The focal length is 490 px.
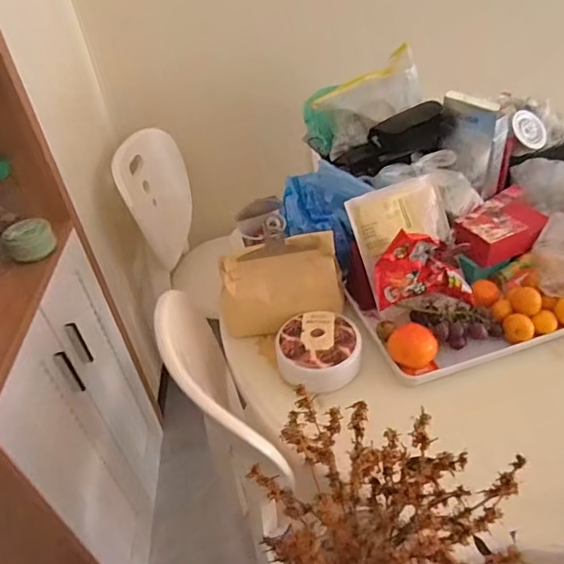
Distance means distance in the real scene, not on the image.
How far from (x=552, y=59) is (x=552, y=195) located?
0.780 meters

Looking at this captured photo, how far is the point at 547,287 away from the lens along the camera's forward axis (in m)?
0.824

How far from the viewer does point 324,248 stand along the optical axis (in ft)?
2.741

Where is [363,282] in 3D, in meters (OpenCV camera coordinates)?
(0.146, 0.001, 0.869)

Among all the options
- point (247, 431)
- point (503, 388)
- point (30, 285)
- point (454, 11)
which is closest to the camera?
point (247, 431)

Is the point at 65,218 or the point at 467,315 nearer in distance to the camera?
the point at 467,315

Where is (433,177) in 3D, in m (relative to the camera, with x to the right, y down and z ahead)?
(0.286, -0.198, 0.919)

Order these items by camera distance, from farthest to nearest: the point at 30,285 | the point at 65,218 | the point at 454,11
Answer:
the point at 454,11, the point at 65,218, the point at 30,285

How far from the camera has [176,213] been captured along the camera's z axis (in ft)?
4.668

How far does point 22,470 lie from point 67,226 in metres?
0.531

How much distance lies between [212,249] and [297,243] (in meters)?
0.683

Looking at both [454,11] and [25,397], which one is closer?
[25,397]

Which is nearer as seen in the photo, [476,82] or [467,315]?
[467,315]

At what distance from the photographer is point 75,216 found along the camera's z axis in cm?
107.5

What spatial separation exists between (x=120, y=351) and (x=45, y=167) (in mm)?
491

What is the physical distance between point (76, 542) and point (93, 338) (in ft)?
1.322

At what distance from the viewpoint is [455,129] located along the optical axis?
97.5cm

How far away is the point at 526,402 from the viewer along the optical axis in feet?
2.471

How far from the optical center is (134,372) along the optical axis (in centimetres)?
134.0

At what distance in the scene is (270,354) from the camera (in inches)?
33.82

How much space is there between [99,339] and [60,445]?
0.289 m

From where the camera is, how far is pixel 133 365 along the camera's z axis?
4.421ft

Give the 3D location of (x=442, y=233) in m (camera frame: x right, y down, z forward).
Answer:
(0.287, -0.087, 0.871)
